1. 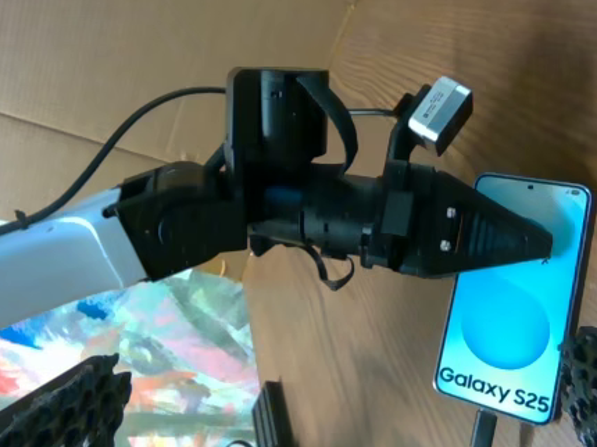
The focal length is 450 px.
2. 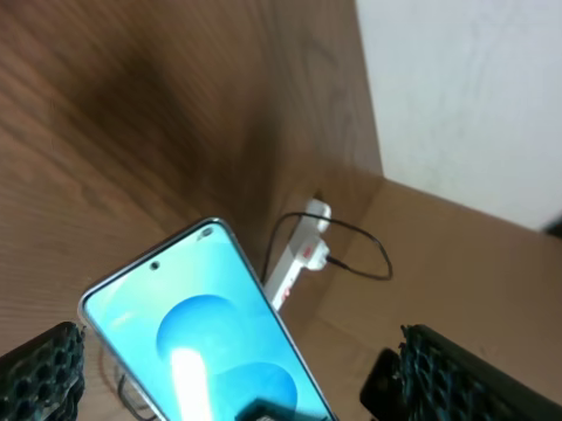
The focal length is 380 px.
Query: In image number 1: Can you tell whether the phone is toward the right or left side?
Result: right
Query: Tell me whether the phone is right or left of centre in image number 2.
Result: left
